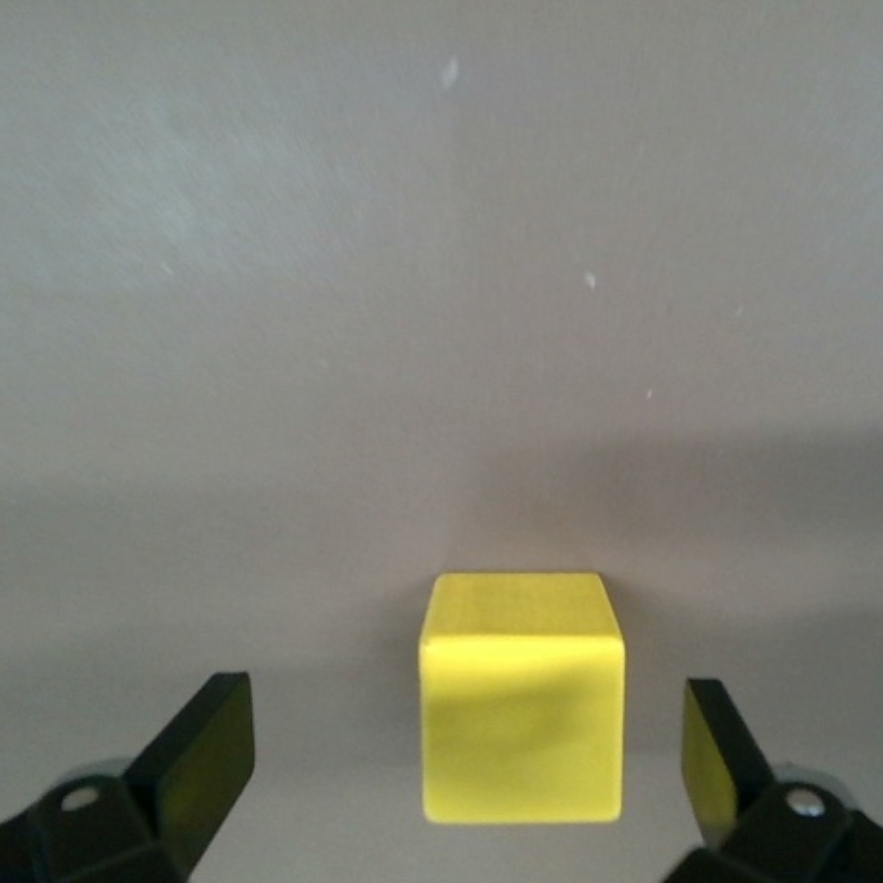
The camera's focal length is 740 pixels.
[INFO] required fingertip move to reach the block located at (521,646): right 1.0 centimeters, up 0.5 centimeters, forward 1.6 centimeters
